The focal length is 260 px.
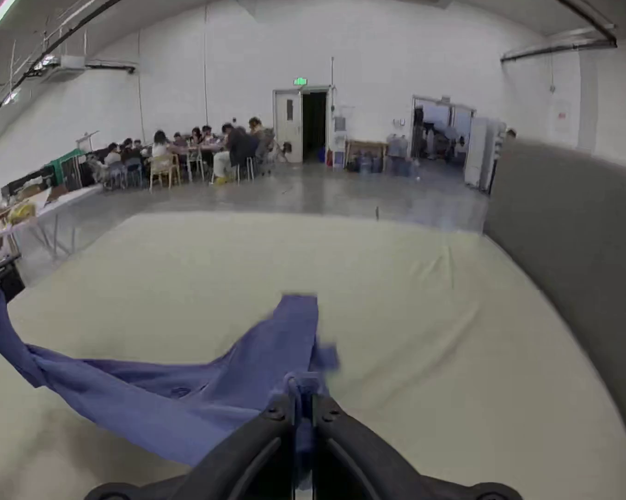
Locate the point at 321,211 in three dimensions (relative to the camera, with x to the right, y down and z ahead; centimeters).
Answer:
(9.6, -45.8, 308.0)

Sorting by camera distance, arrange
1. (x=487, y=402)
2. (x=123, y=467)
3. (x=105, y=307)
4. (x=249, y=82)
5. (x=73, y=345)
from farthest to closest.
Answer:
(x=249, y=82) > (x=105, y=307) > (x=73, y=345) > (x=487, y=402) > (x=123, y=467)

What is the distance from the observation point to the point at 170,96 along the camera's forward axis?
6.401 metres

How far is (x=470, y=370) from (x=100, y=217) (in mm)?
4879

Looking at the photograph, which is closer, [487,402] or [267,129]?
[487,402]

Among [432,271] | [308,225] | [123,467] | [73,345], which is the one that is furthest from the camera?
[308,225]

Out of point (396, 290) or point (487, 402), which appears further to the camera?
point (396, 290)

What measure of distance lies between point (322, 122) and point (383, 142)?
5.898 feet

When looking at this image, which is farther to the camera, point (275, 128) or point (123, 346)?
point (275, 128)

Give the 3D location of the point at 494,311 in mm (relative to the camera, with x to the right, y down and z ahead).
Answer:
(498, 150, 599)

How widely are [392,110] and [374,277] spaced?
6732 millimetres

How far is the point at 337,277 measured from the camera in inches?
29.12

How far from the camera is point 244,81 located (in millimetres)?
6156

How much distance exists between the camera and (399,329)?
54.4 centimetres

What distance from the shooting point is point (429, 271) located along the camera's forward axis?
2.588ft

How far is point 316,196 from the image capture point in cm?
379.5

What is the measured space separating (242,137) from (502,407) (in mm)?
5126

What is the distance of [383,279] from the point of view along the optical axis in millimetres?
738

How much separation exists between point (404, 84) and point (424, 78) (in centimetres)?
58.0

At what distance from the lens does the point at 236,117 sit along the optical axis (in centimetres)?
661.0

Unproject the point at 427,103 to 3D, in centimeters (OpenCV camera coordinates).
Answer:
(303.9, -402.1, 605.1)

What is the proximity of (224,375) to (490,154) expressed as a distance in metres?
6.874

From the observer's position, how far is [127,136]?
699.9cm
